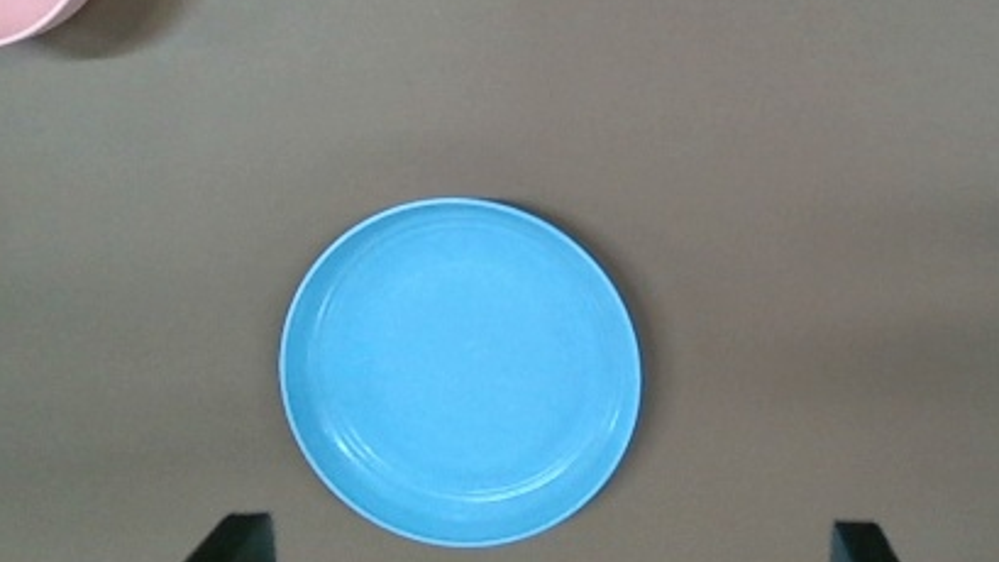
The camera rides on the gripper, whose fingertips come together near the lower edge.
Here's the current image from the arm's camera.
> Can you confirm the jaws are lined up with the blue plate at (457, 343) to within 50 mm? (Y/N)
N.
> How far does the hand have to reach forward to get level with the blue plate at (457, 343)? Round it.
About 37 cm along the axis.
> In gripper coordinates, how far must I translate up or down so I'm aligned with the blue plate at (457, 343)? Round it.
The gripper should go 6 cm down.
